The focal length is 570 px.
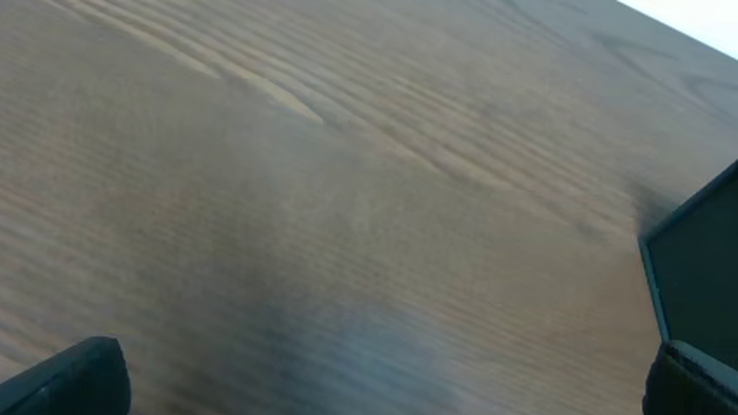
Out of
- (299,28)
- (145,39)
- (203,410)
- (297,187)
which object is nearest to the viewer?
(203,410)

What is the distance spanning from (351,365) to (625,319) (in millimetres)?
162

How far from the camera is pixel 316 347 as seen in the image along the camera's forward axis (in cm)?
23.8

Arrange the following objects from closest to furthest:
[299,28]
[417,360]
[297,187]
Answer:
[417,360] < [297,187] < [299,28]

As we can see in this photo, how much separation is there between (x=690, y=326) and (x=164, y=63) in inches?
12.15

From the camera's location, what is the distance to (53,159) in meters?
0.25

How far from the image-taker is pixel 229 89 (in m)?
0.31

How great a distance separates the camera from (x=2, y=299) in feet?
0.68

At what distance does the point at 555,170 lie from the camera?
36.4 cm

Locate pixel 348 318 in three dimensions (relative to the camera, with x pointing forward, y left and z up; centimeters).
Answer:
(25.1, 0.9, -4.8)

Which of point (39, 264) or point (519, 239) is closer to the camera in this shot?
point (39, 264)

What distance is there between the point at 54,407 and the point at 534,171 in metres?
0.32

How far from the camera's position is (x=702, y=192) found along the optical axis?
0.31m

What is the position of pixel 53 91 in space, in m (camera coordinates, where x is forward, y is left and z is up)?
(0.267, 0.149, 0.055)

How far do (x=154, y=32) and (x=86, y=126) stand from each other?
79mm

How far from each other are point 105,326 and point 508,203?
0.22 metres

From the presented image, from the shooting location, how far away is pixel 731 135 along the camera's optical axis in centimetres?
48.1

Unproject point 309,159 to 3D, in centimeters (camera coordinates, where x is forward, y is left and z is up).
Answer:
(29.7, 3.1, 2.5)

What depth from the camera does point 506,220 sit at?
1.052 ft

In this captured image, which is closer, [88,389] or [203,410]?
[88,389]

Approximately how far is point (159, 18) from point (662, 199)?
34.6 cm

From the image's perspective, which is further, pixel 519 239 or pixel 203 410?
pixel 519 239

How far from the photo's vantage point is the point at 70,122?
0.853 feet
